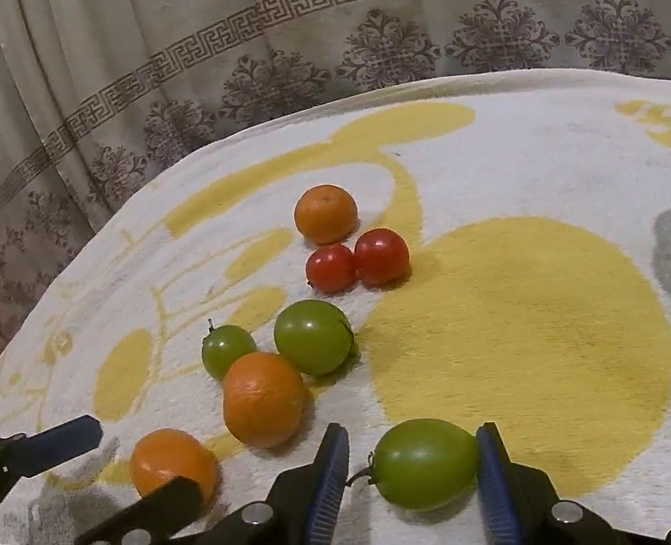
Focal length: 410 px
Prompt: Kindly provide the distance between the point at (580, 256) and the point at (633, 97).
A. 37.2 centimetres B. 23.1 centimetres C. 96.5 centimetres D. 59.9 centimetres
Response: B

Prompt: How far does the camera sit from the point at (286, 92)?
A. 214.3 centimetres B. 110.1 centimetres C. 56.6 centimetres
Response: C

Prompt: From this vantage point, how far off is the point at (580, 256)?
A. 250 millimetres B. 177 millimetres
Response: B

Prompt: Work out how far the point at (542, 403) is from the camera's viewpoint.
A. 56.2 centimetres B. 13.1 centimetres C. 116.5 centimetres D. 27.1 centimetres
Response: B

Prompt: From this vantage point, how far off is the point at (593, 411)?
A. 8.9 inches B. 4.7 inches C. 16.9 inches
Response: B

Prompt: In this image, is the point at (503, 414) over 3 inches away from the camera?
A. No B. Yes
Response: B

